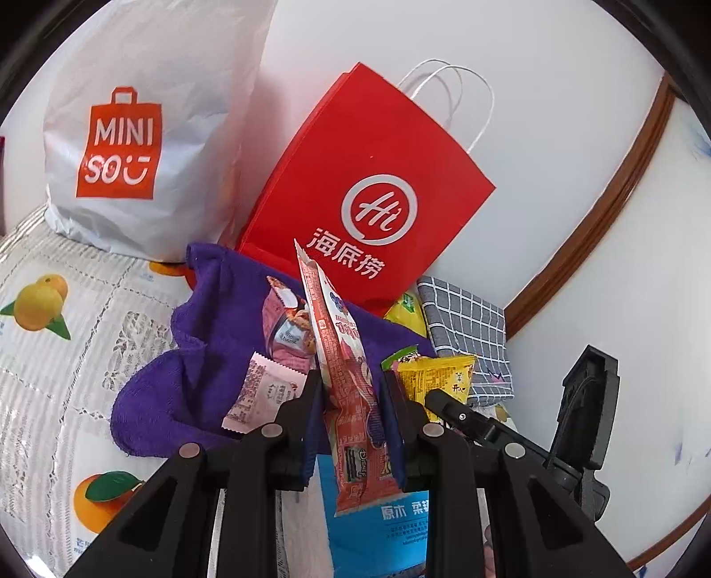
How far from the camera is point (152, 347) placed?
0.567 feet

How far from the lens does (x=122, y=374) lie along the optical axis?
0.460 feet

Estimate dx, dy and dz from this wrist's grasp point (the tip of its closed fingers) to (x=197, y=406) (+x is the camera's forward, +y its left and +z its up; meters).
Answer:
(0.034, 0.109, -0.034)

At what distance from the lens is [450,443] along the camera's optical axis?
0.068 meters

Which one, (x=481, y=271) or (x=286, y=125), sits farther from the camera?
(x=481, y=271)

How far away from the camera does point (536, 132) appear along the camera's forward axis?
13.35 inches

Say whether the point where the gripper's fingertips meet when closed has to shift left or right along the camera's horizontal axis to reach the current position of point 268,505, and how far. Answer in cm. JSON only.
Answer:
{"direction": "left", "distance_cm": 1.9}

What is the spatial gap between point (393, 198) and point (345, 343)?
21.3 centimetres

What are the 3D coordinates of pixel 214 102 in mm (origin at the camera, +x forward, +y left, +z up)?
(142, 102, 155)

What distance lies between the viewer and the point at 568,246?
0.551m

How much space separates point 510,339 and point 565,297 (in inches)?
8.02

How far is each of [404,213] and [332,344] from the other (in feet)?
0.733

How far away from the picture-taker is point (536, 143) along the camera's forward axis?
1.172 feet

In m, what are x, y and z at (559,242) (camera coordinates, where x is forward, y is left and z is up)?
(0.558, -0.559, 0.177)

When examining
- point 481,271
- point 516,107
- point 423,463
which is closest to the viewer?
point 423,463

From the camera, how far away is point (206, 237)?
0.249m

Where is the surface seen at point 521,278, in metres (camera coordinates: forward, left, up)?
(0.610, -0.444, 0.081)

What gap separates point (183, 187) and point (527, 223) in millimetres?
619

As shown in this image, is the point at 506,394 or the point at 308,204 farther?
the point at 506,394

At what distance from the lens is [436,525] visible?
4.2cm

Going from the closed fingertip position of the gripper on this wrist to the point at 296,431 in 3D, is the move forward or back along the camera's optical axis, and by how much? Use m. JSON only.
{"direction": "back", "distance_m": 0.053}

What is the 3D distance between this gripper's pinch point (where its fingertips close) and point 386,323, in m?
0.254

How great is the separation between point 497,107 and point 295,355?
0.470 metres

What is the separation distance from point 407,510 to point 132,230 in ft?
1.040

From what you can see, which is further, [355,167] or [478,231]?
[478,231]

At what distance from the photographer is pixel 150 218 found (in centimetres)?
18.5

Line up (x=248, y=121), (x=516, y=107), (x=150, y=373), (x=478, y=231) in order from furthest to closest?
(x=478, y=231)
(x=516, y=107)
(x=248, y=121)
(x=150, y=373)
